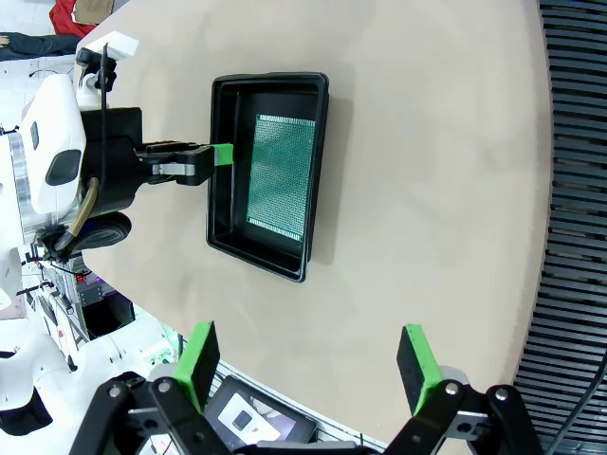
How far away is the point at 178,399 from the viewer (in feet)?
0.273

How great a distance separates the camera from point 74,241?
212mm

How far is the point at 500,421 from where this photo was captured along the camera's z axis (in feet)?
0.243

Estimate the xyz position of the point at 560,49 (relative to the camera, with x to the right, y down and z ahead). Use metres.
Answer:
(0.178, -0.130, 0.160)

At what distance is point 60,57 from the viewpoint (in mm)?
2353

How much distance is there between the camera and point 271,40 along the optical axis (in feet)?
1.028

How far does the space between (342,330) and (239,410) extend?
1.499 feet

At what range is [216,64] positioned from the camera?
1.195 feet

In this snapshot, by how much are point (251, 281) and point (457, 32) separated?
340 millimetres

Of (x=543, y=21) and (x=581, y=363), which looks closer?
(x=543, y=21)

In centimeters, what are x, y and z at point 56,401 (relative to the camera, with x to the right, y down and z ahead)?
(-53.5, 35.8, 53.0)

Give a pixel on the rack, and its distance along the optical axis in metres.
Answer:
(574, 190), 0.177 metres

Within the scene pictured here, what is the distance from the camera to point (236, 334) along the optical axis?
0.444 meters

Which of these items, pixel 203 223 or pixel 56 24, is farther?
pixel 56 24

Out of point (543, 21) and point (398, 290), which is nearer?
point (543, 21)

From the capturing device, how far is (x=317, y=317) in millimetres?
356

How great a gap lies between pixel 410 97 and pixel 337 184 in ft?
0.340

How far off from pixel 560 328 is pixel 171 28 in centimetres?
57.2
